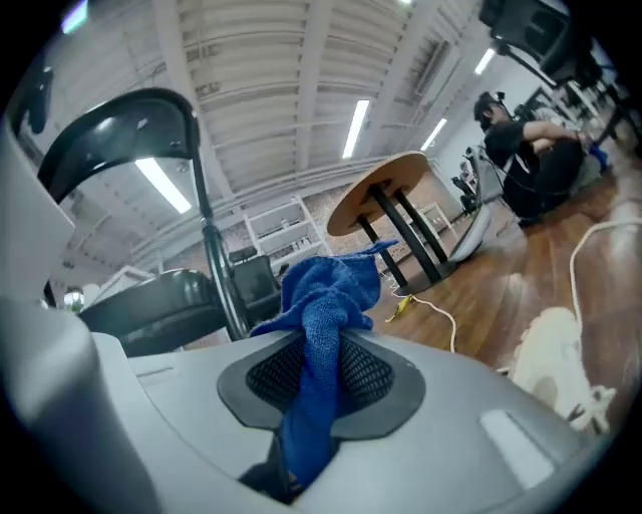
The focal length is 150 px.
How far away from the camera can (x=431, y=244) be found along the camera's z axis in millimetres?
1100

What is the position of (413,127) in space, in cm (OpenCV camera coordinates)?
(258.1, -358.9, 319.0)

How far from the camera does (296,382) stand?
84mm

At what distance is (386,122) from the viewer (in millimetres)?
2792

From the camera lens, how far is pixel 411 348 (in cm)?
6.0

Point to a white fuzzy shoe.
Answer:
(557, 371)

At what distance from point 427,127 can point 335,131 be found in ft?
10.164

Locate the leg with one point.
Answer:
[217,266]

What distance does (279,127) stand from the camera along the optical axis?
2.132 meters

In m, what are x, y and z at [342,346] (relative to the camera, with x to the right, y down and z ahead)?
(0.012, 0.060, 0.088)

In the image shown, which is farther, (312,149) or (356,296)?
(312,149)

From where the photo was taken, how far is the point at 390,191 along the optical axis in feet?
3.622

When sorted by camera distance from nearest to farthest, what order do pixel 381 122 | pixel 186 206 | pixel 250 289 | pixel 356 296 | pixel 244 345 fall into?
pixel 244 345, pixel 356 296, pixel 250 289, pixel 186 206, pixel 381 122

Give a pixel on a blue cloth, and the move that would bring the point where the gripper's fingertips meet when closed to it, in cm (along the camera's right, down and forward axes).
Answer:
(326, 301), offset (0.9, -2.2, -1.1)

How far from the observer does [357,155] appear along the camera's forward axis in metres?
3.449

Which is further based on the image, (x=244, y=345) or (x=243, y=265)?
(x=243, y=265)

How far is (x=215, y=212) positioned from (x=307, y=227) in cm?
189.9

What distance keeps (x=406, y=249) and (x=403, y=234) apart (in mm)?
2778

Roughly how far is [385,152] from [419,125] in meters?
1.343

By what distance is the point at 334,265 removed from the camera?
106 millimetres
